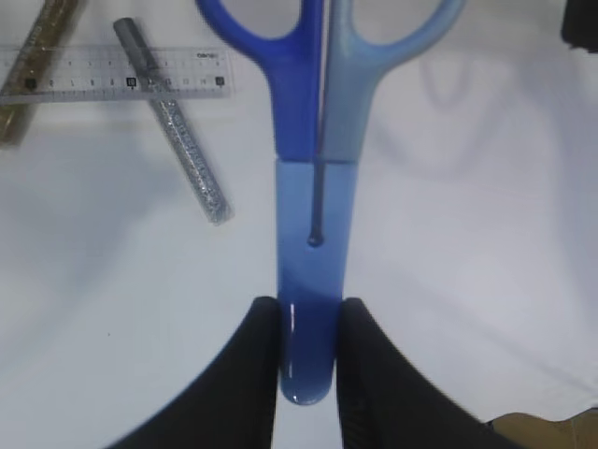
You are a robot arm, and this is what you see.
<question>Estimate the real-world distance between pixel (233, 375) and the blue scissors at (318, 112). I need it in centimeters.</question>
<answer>5.2 cm</answer>
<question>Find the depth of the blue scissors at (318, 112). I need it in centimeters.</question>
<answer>9.2 cm</answer>
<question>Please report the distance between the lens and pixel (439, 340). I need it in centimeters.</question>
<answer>33.3 cm</answer>
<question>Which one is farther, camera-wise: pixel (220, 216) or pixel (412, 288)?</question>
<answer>pixel (412, 288)</answer>
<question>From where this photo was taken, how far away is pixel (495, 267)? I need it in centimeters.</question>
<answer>35.1 cm</answer>
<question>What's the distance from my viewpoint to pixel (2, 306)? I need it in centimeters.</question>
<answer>24.7 cm</answer>
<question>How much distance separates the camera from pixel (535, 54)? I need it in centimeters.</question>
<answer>37.7 cm</answer>
